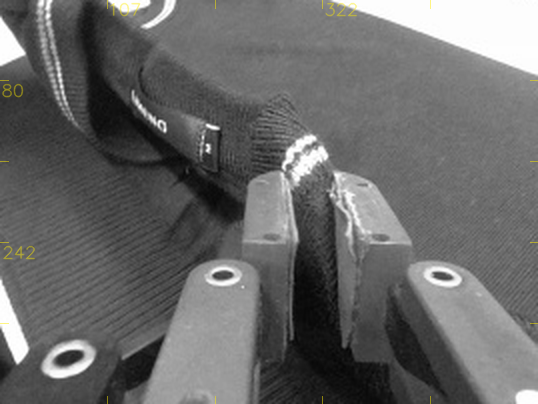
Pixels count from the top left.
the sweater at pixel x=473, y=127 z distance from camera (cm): 26.0
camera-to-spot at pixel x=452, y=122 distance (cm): 26.4
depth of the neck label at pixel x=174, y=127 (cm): 16.2
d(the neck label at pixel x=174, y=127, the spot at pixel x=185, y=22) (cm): 23.1
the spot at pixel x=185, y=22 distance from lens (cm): 35.7
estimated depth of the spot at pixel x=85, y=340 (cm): 6.1
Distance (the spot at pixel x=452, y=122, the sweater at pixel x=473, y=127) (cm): 1.2
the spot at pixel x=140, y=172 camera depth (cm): 22.2
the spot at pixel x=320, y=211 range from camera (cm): 11.1
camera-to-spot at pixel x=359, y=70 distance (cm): 30.8
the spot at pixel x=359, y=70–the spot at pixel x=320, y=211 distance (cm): 22.5
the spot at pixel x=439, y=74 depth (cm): 29.9
